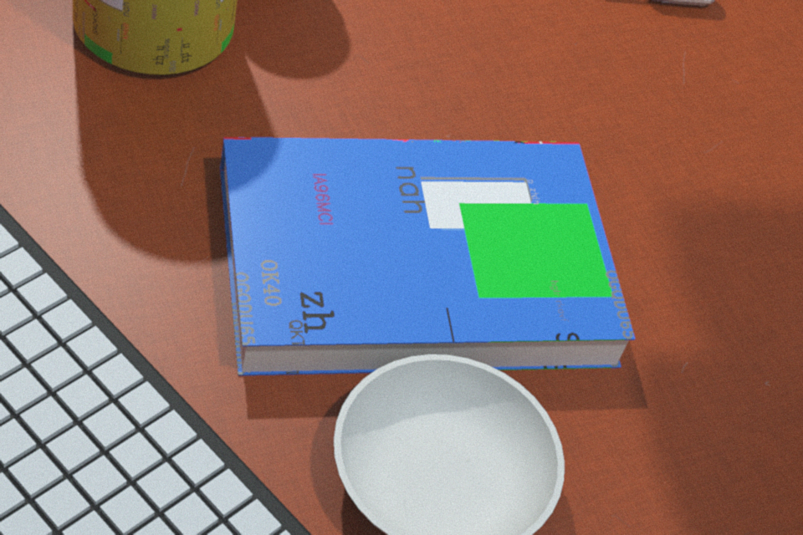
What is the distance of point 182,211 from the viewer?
74.7 cm

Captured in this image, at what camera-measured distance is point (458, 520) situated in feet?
2.161

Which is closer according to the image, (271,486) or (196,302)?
(271,486)

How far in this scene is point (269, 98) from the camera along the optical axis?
2.648 feet

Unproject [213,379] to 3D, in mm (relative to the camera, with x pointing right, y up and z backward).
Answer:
(-87, -52, -687)

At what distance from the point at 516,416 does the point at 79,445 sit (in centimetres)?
19.9

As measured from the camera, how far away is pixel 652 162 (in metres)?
0.827

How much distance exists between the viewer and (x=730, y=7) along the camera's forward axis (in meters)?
0.925

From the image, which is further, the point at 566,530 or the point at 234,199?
the point at 234,199

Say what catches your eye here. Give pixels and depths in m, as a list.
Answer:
- book [416,255]: 0.723 m

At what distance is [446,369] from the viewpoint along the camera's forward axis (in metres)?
0.691

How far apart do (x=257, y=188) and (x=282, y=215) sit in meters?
0.020

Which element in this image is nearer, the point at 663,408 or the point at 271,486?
the point at 271,486

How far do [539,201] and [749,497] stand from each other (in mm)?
181

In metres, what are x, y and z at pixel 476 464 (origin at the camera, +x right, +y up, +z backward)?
(0.034, -0.091, -0.678)

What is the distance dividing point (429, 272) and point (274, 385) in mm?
94

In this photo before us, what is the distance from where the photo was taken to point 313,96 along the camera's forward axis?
814mm

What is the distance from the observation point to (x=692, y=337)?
2.470 feet
